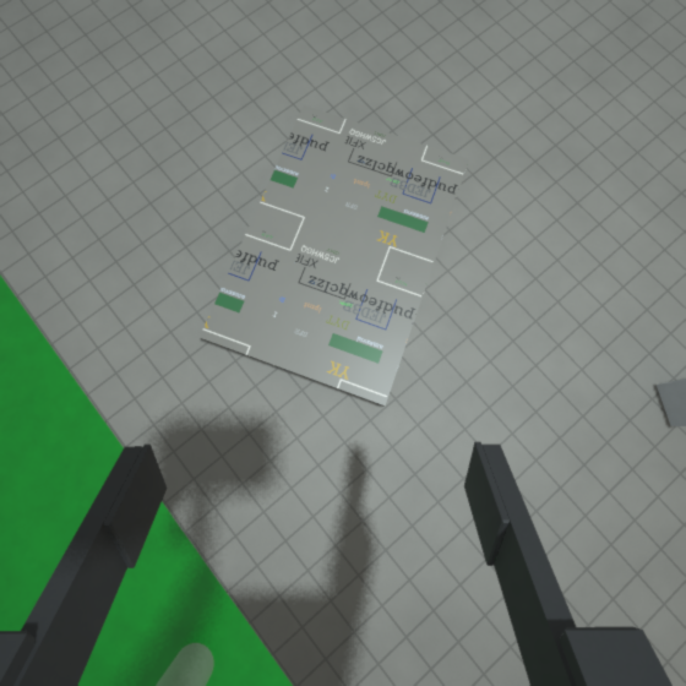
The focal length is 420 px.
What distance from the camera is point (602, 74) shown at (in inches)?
13.82

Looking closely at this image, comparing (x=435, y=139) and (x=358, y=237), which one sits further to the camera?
(x=435, y=139)

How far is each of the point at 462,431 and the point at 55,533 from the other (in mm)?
1146

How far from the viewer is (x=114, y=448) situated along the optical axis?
3.488ft

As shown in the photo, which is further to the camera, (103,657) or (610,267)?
(103,657)

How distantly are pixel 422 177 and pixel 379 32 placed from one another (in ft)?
0.48

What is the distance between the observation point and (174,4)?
1.180 feet

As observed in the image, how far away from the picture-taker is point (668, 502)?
282mm

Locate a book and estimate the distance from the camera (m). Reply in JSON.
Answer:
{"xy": [338, 255], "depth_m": 0.304}

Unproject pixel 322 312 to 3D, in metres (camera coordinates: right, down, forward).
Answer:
(-0.014, -0.021, 0.295)

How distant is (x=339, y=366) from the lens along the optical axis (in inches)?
11.33

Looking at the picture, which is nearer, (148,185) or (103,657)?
(148,185)

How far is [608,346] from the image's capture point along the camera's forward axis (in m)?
0.30

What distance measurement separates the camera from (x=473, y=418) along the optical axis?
0.958 feet

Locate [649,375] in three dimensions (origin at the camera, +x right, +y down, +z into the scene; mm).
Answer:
(220, 23, 300)

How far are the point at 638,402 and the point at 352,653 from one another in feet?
0.84

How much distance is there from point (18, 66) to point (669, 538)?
606 millimetres

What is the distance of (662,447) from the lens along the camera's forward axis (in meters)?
0.29
